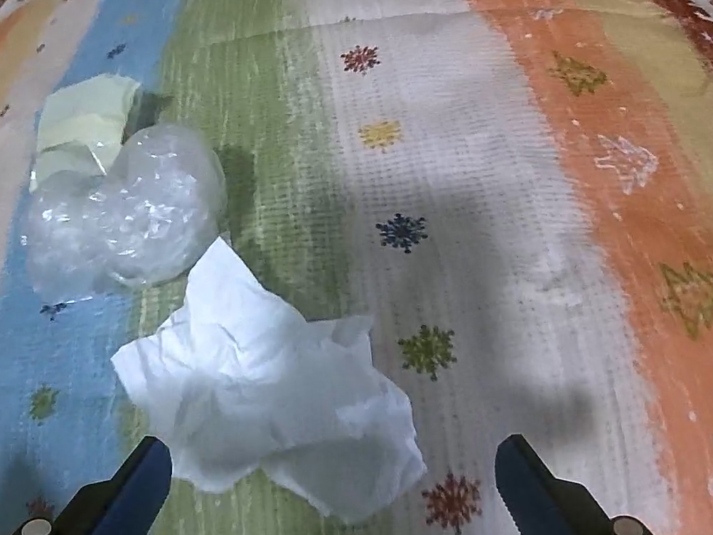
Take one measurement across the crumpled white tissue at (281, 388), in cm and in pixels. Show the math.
Physical size ≈ 7.0 cm
Opposite edges: (227, 489), (318, 321)
Apparent size = √((318 - 227)² + (489 - 321)²) = 191 px
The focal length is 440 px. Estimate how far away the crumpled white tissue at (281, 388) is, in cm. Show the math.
Distance = focal length × physical size / apparent size = 440 × 7.0 / 191 = 16.1 cm
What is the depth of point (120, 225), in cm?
14.3
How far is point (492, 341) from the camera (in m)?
0.17
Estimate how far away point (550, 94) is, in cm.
20.1
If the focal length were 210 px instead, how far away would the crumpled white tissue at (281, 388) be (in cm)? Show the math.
Distance = focal length × physical size / apparent size = 210 × 7.0 / 191 = 7.7 cm
